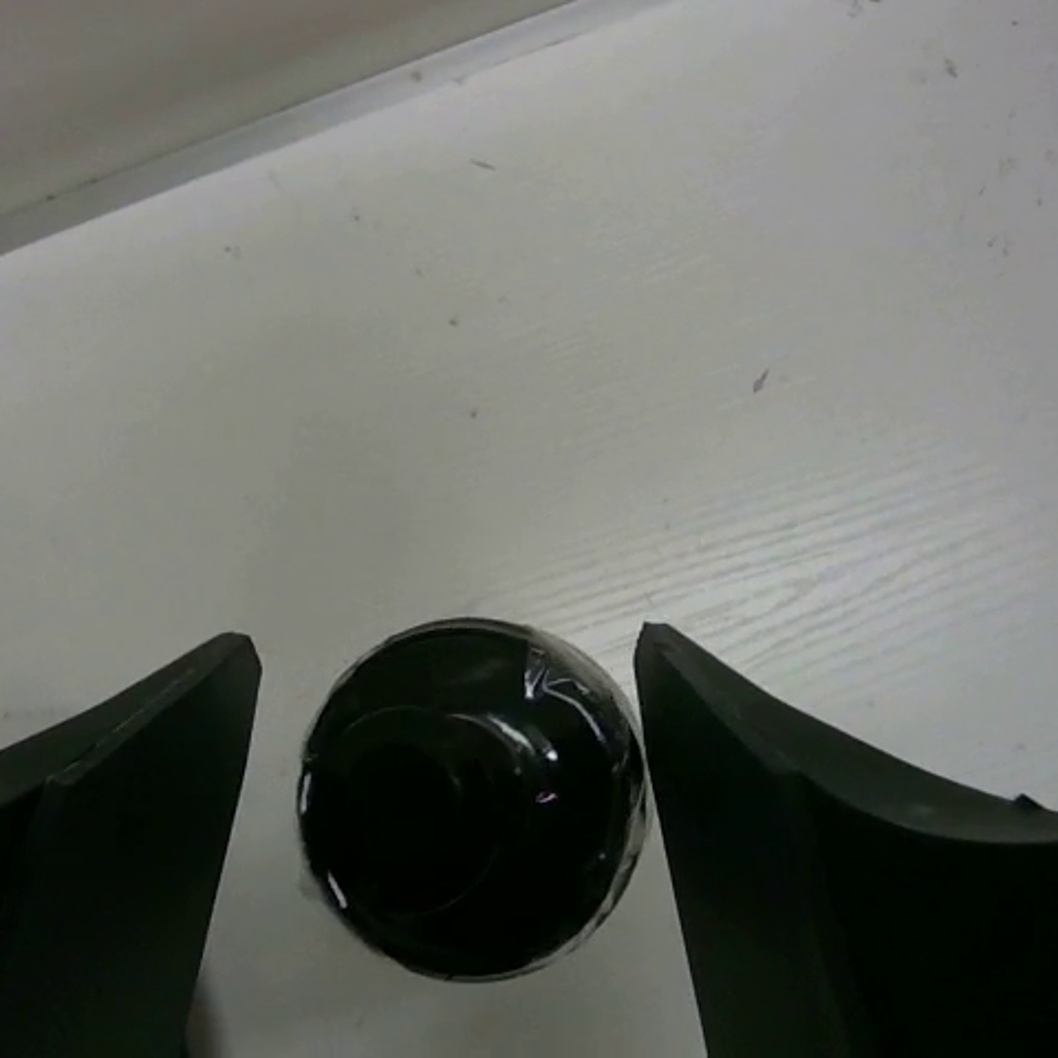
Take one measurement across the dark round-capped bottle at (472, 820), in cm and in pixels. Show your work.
Real size ≈ 4.6 cm
Edge pixels: (472, 620), (472, 979)
Size in pixels = 979 - 620 = 359 px
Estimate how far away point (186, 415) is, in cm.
28.4
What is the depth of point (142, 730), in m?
0.100
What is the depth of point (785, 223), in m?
0.269
